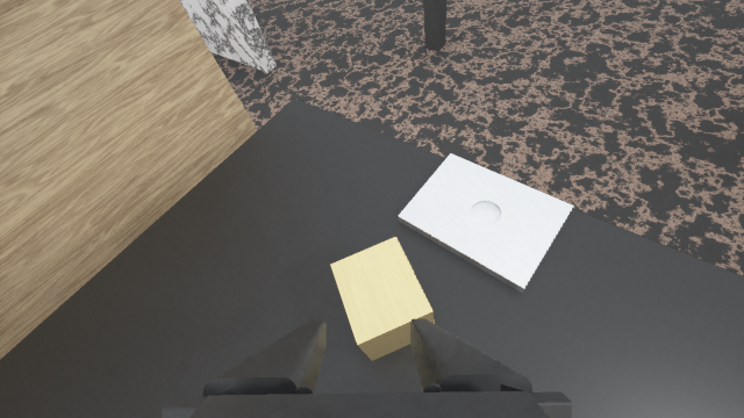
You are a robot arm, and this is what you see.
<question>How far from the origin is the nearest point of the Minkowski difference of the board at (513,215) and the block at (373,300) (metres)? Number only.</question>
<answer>0.038</answer>
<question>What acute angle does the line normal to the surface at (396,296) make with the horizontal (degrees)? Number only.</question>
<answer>90</answer>
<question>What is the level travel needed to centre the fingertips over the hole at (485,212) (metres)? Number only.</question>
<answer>0.165</answer>
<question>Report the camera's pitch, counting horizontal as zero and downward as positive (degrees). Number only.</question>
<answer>55</answer>
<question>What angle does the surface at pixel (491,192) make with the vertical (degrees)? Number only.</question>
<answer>90</answer>
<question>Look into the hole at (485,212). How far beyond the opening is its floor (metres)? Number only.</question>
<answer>0.004</answer>
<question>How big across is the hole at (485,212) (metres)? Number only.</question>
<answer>0.028</answer>
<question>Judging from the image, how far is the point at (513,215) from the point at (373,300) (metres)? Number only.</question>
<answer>0.161</answer>
